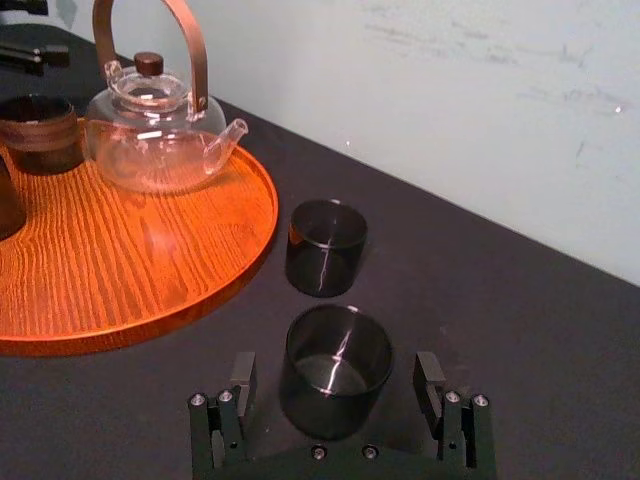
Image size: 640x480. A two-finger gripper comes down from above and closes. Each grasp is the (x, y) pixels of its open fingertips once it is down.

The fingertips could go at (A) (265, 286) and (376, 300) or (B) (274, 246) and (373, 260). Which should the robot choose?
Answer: B

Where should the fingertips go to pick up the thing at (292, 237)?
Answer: [[276, 238], [373, 257]]

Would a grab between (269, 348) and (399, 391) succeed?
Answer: Yes

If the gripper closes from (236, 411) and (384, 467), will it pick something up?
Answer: No

